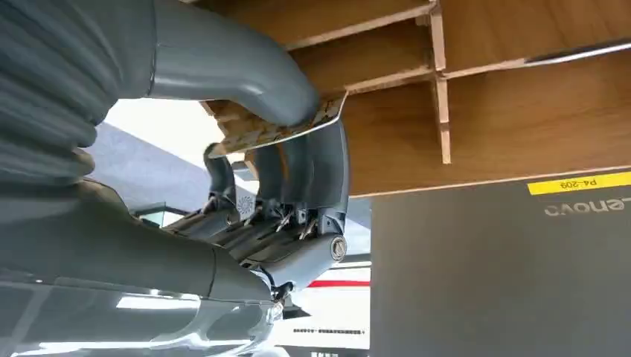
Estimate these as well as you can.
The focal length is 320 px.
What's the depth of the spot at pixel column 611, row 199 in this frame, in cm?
24.8
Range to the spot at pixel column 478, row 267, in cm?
25.8
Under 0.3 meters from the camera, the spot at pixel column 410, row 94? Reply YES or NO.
YES.
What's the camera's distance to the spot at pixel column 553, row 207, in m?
0.261
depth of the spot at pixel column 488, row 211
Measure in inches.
11.1
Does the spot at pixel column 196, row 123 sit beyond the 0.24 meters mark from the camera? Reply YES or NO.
YES.
